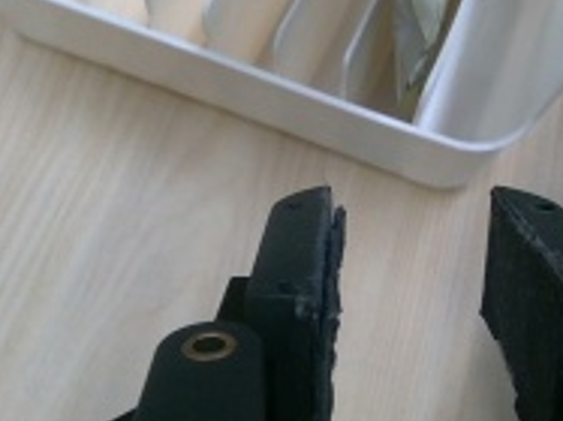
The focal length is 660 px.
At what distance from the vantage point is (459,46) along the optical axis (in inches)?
11.37

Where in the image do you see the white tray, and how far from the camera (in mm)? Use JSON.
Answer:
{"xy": [215, 67], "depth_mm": 234}

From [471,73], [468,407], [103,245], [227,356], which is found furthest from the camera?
[471,73]

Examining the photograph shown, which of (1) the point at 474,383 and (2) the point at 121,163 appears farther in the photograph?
(2) the point at 121,163

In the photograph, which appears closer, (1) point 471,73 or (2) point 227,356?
(2) point 227,356

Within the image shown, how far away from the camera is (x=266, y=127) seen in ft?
0.906

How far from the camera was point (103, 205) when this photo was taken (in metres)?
0.264

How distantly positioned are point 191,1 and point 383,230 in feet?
0.380

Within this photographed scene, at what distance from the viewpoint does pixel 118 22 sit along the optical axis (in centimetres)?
23.3

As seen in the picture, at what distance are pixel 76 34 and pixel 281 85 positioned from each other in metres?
0.088

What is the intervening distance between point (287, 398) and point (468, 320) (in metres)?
0.181

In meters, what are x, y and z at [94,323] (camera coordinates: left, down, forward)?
(0.067, 0.041, 0.246)

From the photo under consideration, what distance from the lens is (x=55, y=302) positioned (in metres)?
0.249

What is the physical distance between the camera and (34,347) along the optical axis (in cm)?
24.3

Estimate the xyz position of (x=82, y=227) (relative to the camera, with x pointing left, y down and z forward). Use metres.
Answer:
(0.075, 0.006, 0.261)

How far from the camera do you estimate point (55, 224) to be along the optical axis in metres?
0.261

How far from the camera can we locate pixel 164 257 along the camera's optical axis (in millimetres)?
255

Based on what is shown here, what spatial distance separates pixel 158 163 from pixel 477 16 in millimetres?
159
